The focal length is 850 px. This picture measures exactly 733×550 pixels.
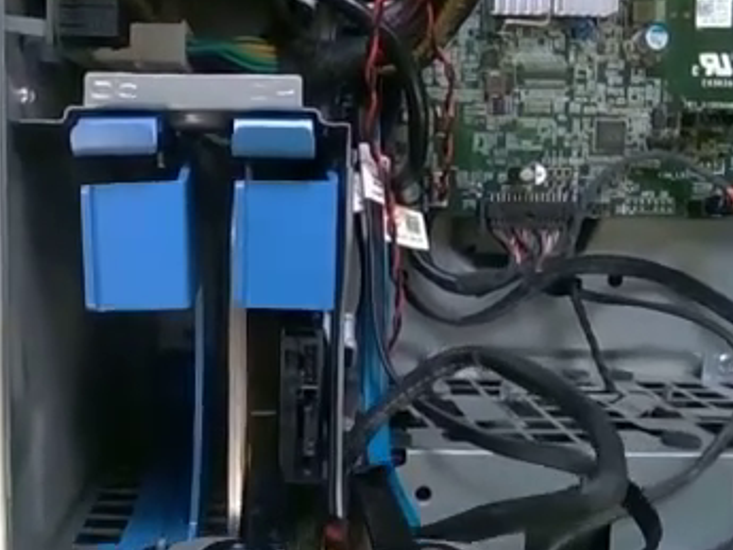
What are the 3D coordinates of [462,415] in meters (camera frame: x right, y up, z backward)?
(0.029, -0.044, -0.273)

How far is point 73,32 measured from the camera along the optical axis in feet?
0.57

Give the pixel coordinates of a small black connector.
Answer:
(309, 387)

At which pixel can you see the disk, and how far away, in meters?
(283,247), 0.170 meters

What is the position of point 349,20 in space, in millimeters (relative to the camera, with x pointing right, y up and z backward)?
(-5, 71, -232)

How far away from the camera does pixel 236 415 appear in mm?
178

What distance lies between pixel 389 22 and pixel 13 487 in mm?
159

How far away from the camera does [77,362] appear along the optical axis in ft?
0.73

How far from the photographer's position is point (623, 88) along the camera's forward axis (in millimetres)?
315

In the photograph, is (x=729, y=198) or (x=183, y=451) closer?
(x=183, y=451)

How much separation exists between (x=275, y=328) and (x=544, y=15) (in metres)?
0.19

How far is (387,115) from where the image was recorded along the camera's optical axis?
0.840 feet

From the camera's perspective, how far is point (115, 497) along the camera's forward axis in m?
0.24

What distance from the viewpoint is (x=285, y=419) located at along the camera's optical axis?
177 mm

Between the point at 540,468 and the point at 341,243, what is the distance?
10.2 centimetres

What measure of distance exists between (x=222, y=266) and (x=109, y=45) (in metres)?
0.06

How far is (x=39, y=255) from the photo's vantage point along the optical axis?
0.17 metres

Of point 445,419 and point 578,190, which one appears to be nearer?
point 445,419

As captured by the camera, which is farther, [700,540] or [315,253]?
[700,540]
